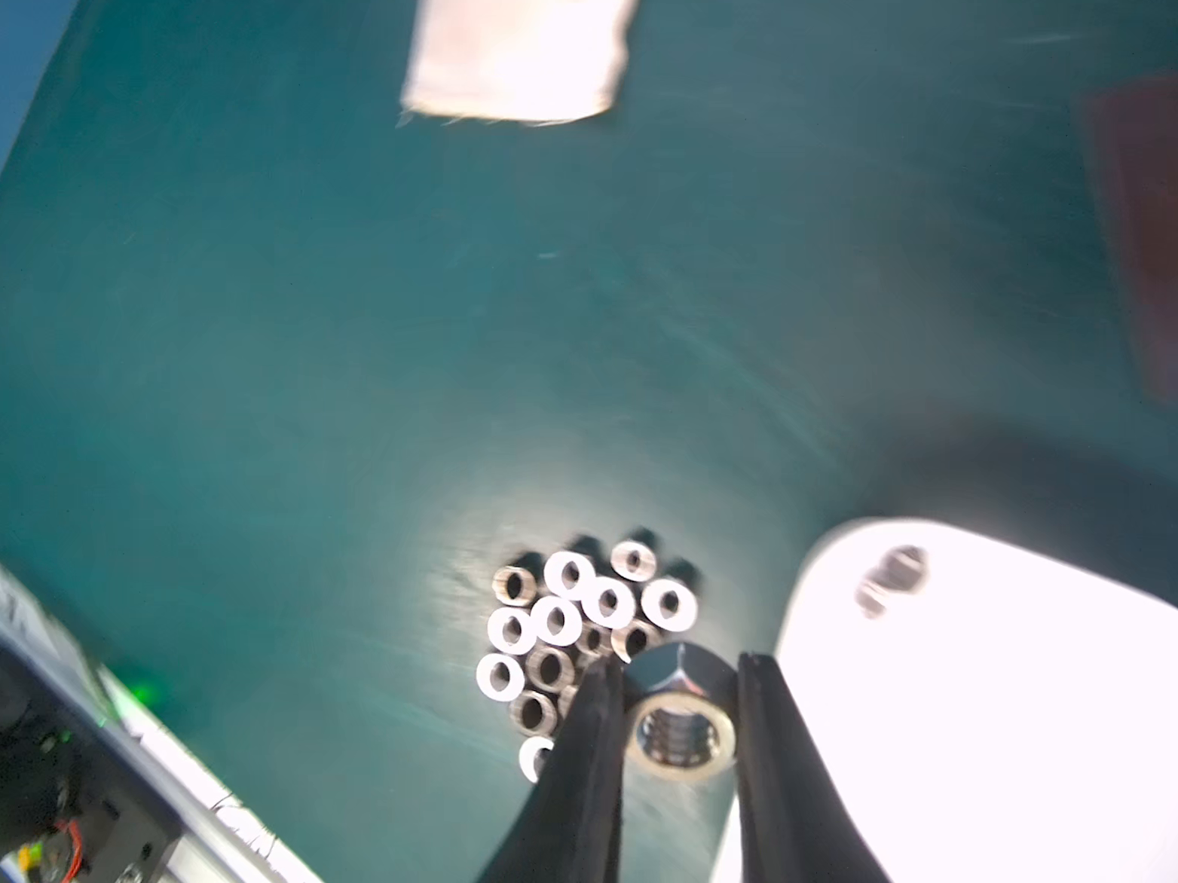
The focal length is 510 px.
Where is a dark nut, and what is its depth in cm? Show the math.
Position in the image: (677, 677)
Edge pixels: (628, 711), (735, 711)
Size in pixels = 735 − 628 = 107 px
Actual size ≈ 1.7 cm
Depth = focal length × actual size / size in pixels = 510 × 1.7 / 107 = 8.1 cm
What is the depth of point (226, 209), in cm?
33.0
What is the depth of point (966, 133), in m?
0.254
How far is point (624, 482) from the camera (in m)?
0.279
